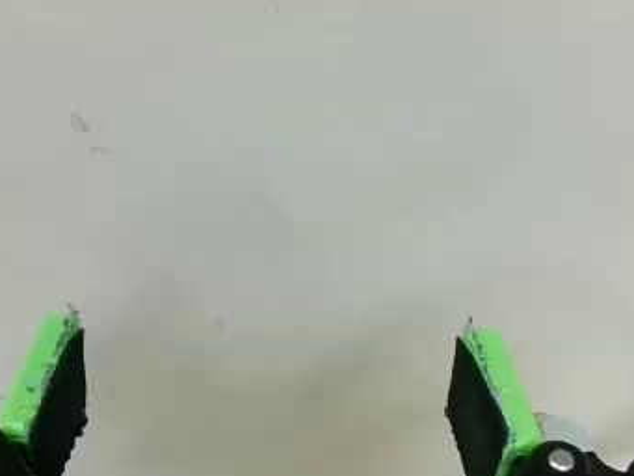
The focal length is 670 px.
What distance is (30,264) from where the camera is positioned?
8.50 inches

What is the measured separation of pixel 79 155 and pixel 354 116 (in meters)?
0.09

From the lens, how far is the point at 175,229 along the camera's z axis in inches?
8.57

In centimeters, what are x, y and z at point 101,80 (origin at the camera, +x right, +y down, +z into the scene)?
(-7.1, -5.2, 21.0)

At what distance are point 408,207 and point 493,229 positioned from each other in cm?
3.0

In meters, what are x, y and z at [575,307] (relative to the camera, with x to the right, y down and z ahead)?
(0.090, 0.025, 0.224)

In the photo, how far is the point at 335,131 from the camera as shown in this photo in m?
0.22

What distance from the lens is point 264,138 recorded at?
0.21 meters

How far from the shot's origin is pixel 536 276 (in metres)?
0.22

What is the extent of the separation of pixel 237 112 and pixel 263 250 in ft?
0.15

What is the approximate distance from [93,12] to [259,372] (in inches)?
5.28

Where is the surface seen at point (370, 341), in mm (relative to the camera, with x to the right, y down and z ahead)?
(19, 35, 225)

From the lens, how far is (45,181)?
21.3cm

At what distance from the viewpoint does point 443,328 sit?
0.23m

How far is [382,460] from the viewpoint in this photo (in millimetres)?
229

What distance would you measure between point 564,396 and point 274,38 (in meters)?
0.16

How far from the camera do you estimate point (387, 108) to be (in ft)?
0.71

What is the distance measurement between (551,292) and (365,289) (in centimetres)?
6.5
